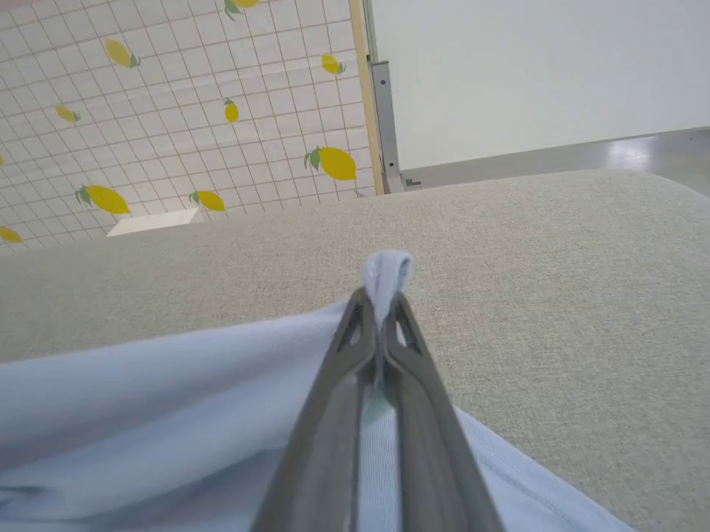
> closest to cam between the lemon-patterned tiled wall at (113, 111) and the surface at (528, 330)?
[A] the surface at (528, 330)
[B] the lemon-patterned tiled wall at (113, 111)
[A] the surface at (528, 330)
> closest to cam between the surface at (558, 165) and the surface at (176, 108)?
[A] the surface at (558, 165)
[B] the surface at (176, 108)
[B] the surface at (176, 108)
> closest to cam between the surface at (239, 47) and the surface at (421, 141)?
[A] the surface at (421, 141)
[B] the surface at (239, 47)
[B] the surface at (239, 47)
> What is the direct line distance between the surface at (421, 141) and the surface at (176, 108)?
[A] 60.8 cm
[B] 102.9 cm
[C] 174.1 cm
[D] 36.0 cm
[A] 60.8 cm
